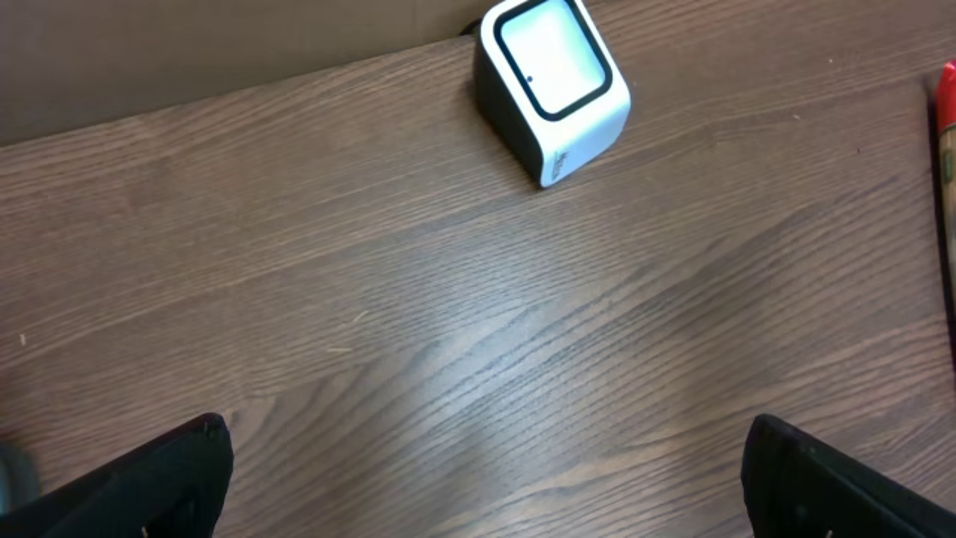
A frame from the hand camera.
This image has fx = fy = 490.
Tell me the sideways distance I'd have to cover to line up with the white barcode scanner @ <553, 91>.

0.053 m right

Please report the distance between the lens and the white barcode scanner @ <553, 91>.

0.352 m

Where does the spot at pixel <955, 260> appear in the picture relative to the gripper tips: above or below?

Above

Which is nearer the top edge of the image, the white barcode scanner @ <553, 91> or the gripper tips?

The white barcode scanner @ <553, 91>

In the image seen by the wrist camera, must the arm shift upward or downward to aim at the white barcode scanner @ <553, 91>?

Up

